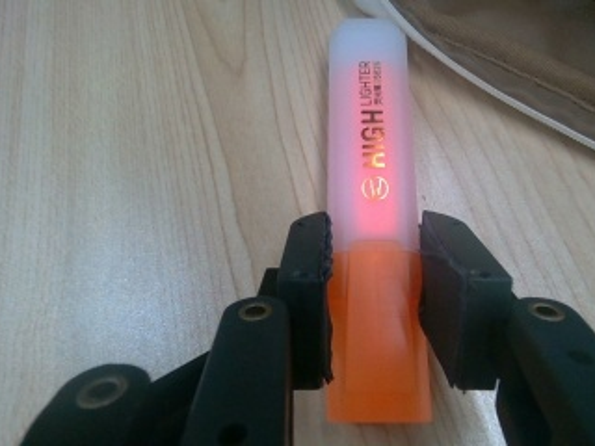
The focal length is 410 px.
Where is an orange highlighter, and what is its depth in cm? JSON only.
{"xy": [376, 391], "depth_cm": 7.5}
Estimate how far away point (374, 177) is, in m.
0.093
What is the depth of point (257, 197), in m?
0.126
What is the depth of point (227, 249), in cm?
12.0
